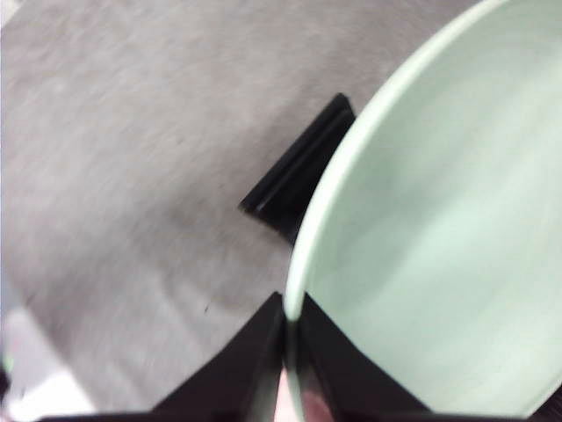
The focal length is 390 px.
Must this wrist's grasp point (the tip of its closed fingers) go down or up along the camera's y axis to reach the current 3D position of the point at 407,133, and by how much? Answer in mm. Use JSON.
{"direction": "up", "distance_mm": 55}

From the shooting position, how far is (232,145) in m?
0.40

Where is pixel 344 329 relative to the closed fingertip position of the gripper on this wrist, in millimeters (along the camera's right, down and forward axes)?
(21, 18, 34)

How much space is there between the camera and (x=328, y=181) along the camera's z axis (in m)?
0.10

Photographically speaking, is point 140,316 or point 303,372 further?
point 140,316

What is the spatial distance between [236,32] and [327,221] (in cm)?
35.4

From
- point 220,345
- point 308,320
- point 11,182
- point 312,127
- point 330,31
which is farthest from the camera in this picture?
point 11,182

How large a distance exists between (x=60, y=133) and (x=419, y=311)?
1.475ft

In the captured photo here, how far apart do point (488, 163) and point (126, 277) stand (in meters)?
0.35

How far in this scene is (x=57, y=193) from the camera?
1.465ft

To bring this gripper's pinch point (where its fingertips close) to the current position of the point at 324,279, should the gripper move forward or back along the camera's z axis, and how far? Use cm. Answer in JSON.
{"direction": "forward", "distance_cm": 1.9}

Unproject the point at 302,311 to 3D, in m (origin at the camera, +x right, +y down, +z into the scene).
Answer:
(0.004, 0.027, 0.105)

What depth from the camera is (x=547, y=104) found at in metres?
0.16

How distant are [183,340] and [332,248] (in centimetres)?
28.3

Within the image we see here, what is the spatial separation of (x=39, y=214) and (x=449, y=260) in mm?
444

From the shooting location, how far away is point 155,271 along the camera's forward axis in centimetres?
39.5

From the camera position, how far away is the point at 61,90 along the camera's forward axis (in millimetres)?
475

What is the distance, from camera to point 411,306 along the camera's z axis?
0.587 feet

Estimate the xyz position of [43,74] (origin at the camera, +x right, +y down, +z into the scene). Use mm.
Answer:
(-300, -166, 487)

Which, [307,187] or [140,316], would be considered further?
[140,316]

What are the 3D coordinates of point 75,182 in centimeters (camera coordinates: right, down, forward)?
(-23.7, -3.0, 44.3)

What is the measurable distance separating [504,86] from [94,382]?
42.2cm

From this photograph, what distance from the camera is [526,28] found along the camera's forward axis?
0.13 metres

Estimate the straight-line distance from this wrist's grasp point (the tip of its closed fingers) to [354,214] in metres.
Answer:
0.04

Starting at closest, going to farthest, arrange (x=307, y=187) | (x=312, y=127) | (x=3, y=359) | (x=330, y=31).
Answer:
(x=312, y=127) < (x=307, y=187) < (x=330, y=31) < (x=3, y=359)

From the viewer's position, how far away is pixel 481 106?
146mm

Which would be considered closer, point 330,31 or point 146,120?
point 330,31
